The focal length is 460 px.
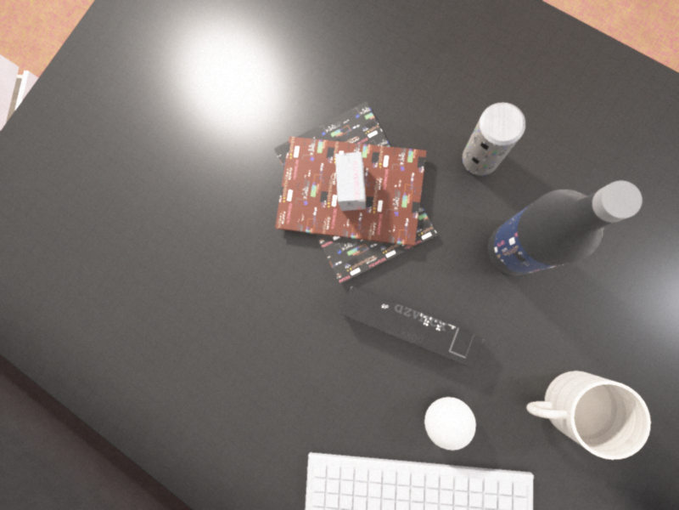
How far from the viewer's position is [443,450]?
63.9cm

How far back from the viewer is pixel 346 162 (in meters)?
0.614

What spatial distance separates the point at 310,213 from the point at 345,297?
0.131 m

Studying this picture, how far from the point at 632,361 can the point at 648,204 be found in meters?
0.219

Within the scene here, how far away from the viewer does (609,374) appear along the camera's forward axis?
630 millimetres

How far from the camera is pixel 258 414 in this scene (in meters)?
0.669

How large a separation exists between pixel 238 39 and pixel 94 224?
0.371 m

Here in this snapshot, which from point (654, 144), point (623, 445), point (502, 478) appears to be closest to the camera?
point (623, 445)

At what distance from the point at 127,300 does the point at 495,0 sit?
0.722m

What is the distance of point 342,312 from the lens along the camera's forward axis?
0.635 meters

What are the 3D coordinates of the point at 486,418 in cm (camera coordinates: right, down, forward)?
(20.3, 22.5, 63.9)

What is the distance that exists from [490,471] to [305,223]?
1.377ft

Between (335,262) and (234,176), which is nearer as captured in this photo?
(335,262)

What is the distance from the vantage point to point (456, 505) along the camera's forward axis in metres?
0.617

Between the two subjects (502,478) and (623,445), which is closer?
(623,445)

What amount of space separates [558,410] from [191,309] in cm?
52.3

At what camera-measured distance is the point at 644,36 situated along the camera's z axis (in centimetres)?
146.1

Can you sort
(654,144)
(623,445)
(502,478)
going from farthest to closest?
(654,144)
(502,478)
(623,445)

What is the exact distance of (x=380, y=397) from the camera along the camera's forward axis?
65.6 centimetres

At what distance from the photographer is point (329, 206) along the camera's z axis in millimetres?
668

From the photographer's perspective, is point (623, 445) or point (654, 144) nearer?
point (623, 445)

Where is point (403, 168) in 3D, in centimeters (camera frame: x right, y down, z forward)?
(9.2, -12.3, 66.4)

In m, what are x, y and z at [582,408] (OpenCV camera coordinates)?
(0.327, 0.206, 0.625)
